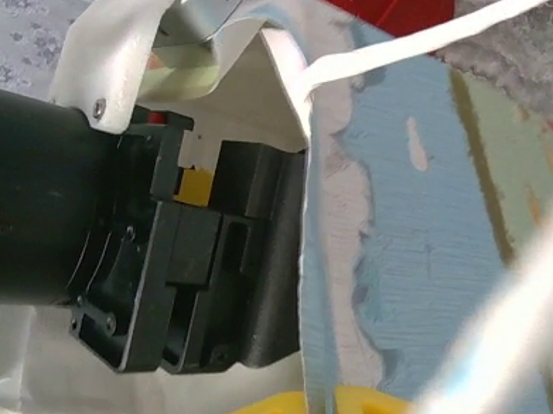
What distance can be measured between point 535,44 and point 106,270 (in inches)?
12.84

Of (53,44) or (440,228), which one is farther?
(53,44)

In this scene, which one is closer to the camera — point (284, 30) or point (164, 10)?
point (284, 30)

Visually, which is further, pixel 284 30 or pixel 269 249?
pixel 269 249

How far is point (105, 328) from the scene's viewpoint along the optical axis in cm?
14.0

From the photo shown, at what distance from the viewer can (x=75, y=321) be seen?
0.517ft

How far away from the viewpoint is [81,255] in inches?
5.75

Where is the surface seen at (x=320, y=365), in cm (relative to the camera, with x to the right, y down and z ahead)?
(0.8, 2.8, 9.7)

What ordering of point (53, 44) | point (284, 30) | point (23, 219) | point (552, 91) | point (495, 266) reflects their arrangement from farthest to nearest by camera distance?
point (53, 44), point (552, 91), point (495, 266), point (23, 219), point (284, 30)

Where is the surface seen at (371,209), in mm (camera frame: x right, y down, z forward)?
(22, 1, 128)

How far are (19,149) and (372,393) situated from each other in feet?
0.327

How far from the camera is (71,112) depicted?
15.4 centimetres

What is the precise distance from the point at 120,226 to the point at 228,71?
52 millimetres

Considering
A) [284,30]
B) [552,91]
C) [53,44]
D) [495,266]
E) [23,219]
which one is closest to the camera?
[284,30]

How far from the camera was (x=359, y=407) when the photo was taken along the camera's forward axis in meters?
0.081

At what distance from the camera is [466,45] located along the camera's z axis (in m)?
0.404

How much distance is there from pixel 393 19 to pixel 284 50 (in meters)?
0.308

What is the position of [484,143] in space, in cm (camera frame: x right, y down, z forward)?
(6.5, -2.0, 16.9)

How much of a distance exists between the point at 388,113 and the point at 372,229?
3.1 centimetres

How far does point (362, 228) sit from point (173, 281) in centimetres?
4.8

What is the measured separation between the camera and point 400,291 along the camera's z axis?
0.422 ft

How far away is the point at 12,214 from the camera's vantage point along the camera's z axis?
133 mm

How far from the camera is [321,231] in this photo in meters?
0.112
